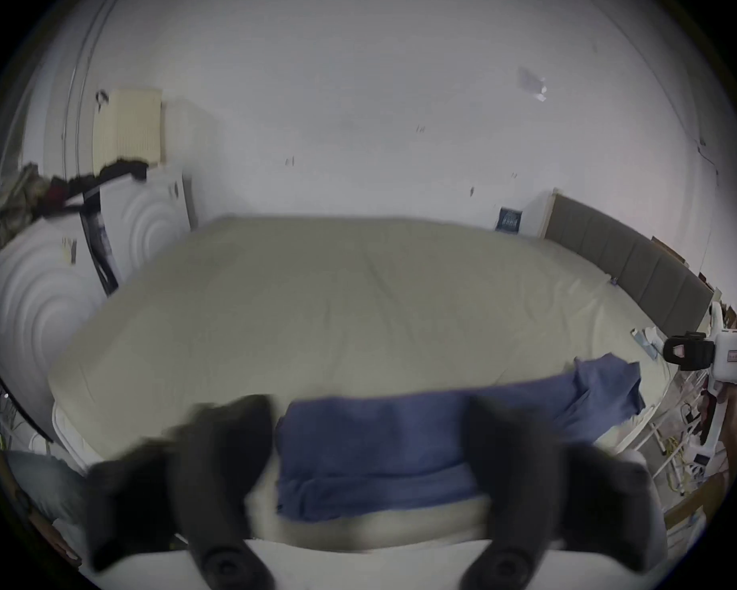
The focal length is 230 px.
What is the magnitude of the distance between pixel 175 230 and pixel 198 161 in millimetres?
410

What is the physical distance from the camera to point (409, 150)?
979 millimetres

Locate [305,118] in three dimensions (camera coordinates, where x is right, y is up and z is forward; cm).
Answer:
(-30.5, 85.3, 85.5)

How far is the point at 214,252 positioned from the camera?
0.70m

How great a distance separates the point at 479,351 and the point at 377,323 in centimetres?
20.7

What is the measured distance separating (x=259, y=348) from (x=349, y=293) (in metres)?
0.24

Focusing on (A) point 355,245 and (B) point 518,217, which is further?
(B) point 518,217

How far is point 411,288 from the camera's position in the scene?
22.20 inches

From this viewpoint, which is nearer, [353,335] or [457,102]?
[353,335]

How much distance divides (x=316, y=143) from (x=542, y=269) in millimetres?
1164

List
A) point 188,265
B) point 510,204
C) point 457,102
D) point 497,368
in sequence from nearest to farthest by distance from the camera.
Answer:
point 497,368
point 188,265
point 457,102
point 510,204

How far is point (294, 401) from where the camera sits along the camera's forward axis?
0.29m

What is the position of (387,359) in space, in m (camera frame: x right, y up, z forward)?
(0.033, -0.108, 0.371)

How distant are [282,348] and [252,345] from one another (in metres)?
0.06

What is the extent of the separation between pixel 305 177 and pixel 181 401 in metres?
1.08

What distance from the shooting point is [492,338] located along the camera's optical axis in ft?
1.38

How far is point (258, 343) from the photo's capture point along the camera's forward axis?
0.38 meters

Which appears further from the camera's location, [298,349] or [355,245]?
[355,245]

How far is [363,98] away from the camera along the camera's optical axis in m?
0.82

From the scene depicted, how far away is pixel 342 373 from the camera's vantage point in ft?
1.12

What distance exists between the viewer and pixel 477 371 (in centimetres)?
35.2

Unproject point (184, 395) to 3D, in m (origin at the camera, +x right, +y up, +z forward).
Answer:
(-0.292, -0.161, 0.260)

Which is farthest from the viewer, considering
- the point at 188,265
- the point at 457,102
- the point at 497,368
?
the point at 457,102
